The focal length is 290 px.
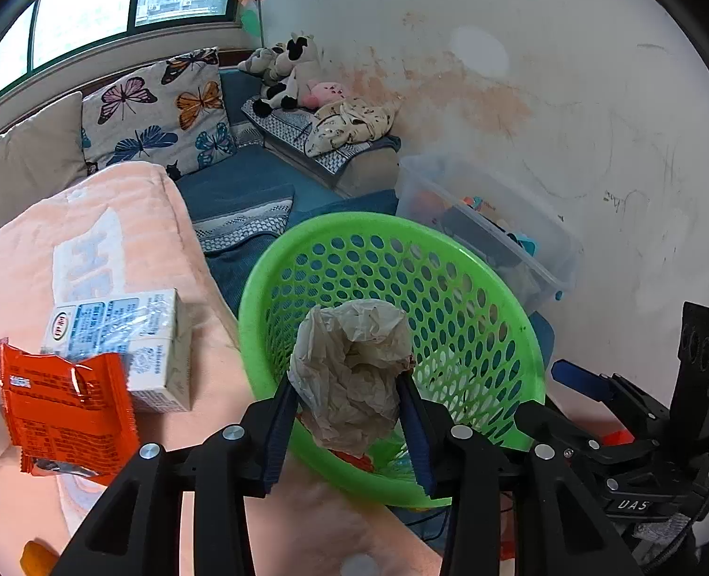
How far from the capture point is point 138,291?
0.185m

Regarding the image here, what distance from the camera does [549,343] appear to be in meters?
0.678

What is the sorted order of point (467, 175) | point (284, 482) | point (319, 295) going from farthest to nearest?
point (467, 175)
point (319, 295)
point (284, 482)

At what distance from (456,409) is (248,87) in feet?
4.354

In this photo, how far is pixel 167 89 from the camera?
2.159 feet

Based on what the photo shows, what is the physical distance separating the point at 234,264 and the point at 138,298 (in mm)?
511

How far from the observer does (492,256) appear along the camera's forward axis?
1.706 feet

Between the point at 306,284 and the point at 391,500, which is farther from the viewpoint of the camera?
the point at 306,284

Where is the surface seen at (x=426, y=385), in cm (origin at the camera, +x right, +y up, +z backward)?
(10.1, -13.5, -38.0)

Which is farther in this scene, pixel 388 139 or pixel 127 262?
pixel 388 139

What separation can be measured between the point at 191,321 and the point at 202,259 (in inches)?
3.34

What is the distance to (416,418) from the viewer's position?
0.085 m

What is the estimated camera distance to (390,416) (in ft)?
0.335

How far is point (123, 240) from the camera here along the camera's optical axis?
21.7 centimetres

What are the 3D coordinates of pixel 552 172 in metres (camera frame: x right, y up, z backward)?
(0.519, 0.312, -0.584)

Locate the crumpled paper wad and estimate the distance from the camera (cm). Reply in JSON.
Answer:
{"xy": [353, 367], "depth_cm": 10.2}

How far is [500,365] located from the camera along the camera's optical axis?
0.892 feet

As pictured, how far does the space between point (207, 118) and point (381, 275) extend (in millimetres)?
974
